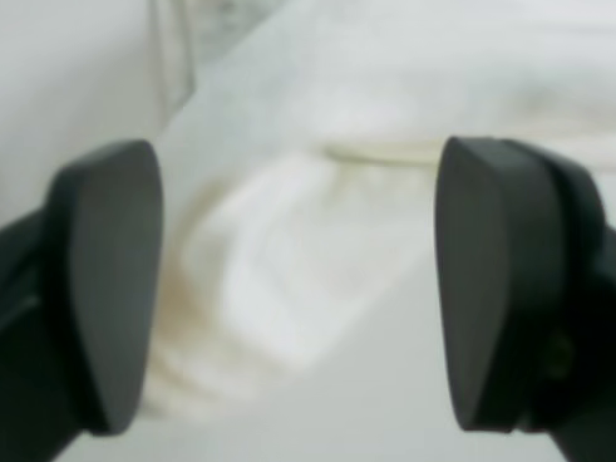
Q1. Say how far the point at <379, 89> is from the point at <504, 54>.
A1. about 4.1 centimetres

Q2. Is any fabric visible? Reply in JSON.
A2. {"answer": true}

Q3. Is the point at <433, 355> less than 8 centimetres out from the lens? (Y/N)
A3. N

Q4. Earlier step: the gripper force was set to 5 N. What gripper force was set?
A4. The gripper force was set to 5 N.

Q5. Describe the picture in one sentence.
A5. A blurry close-up shows rumpled white and cream cloth on a pale surface, with two dark gripper fingers at the left and right edges.

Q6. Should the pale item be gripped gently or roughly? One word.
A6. Gently

